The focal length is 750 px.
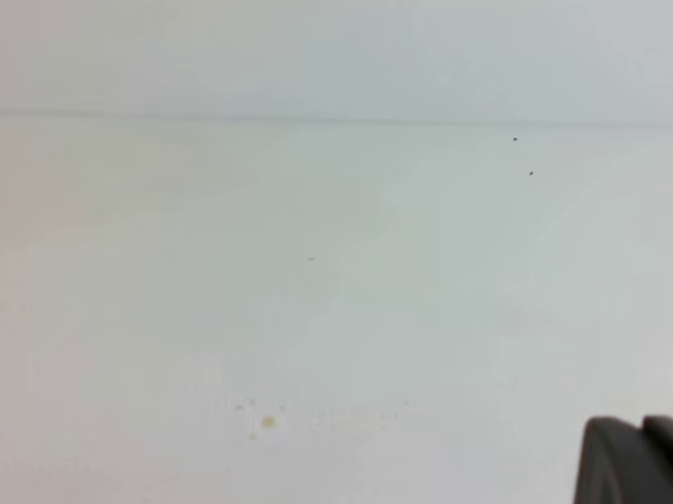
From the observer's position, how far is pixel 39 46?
51.0 centimetres

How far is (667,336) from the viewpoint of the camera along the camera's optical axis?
1.213 ft

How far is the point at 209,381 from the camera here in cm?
33.1

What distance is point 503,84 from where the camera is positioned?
540 millimetres

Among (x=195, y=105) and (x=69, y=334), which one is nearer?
(x=69, y=334)

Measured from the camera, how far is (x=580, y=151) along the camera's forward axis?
522 mm

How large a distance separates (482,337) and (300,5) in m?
0.268

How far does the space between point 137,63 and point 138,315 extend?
227mm

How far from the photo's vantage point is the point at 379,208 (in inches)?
17.72

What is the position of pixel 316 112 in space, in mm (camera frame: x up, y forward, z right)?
(100, 541, -14)

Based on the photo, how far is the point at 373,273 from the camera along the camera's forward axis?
398mm

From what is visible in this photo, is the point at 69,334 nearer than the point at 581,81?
Yes

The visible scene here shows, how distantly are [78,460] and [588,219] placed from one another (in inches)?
12.40

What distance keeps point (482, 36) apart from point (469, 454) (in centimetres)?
32.1

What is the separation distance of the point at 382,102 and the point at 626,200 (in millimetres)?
180

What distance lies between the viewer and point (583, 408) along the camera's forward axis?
32.8 cm

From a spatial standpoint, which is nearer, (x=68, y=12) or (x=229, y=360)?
(x=229, y=360)

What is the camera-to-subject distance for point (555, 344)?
360mm

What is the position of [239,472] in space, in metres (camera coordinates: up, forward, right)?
(-0.087, 0.294, -0.038)

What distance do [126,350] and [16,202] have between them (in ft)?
0.479

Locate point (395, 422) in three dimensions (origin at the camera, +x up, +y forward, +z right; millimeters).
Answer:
(-73, 317, 25)
